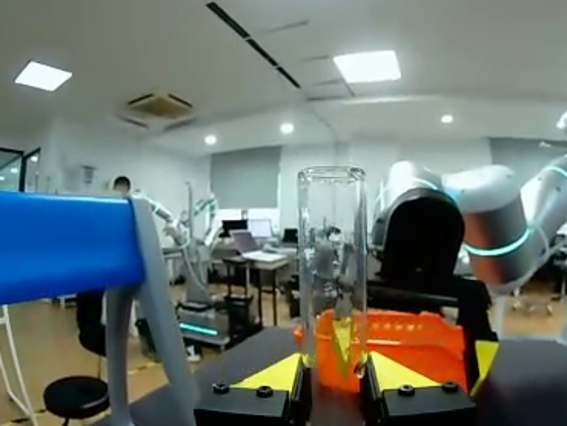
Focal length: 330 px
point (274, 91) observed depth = 379 centimeters
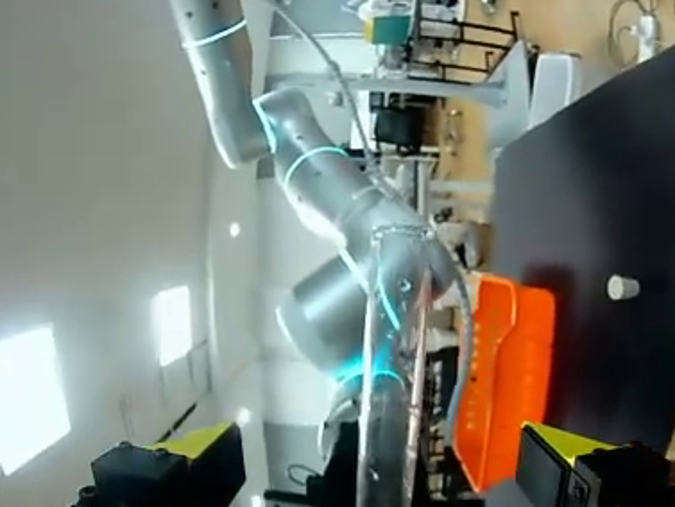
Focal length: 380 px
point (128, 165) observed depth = 241 centimeters
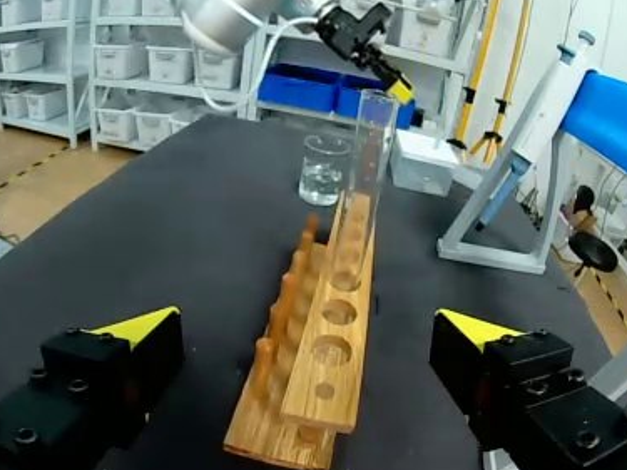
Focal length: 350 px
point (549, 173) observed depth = 230 centimeters
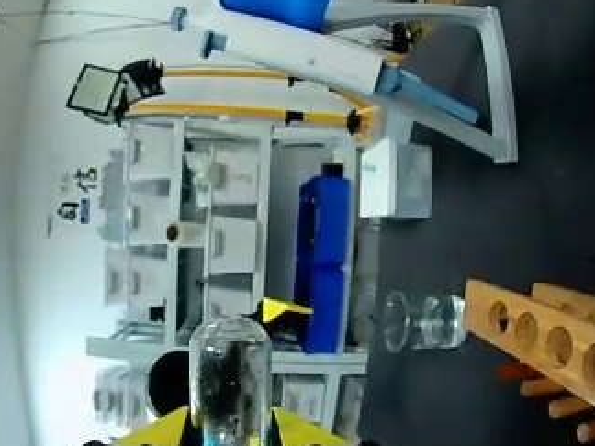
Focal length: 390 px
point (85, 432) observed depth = 217 centimeters
